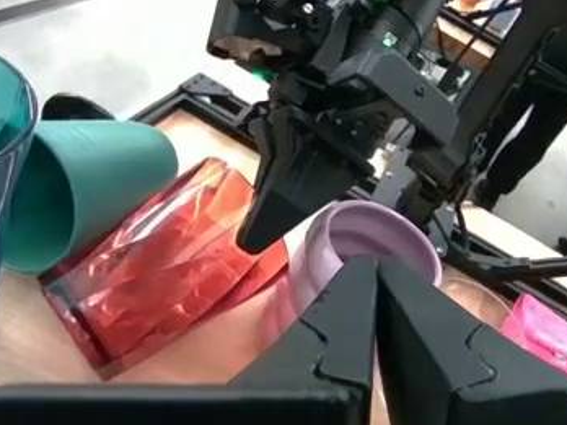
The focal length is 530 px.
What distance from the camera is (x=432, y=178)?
0.68m

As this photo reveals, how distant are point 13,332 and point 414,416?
11.58 inches

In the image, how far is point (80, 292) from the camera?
306mm

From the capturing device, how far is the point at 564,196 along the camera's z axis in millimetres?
2767

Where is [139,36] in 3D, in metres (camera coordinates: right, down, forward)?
(-0.668, -0.824, 2.502)

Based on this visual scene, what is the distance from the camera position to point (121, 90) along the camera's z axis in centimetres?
216.4

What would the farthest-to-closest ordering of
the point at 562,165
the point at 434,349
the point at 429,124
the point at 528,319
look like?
1. the point at 562,165
2. the point at 528,319
3. the point at 429,124
4. the point at 434,349

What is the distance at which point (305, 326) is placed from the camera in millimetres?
74

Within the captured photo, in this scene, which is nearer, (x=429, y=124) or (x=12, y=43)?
(x=429, y=124)

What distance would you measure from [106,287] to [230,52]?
0.15m

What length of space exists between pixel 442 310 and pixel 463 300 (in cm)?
64.7

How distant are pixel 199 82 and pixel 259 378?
75.8 cm

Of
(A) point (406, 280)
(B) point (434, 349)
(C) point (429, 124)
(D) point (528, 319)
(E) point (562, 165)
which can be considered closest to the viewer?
(B) point (434, 349)

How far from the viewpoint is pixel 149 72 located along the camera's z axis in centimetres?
232.9

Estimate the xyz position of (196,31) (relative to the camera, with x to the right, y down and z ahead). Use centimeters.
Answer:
(-44.2, -93.0, 272.4)

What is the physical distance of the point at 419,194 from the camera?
703mm

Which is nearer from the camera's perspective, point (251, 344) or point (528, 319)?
point (251, 344)

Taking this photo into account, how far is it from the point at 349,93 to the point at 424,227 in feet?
1.57

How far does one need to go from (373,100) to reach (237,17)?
0.08m

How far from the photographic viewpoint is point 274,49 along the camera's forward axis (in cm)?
28.5

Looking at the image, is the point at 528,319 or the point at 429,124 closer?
the point at 429,124

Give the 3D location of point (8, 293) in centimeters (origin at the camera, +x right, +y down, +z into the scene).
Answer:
(-16.0, 4.7, 32.6)

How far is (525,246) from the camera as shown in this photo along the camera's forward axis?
791mm
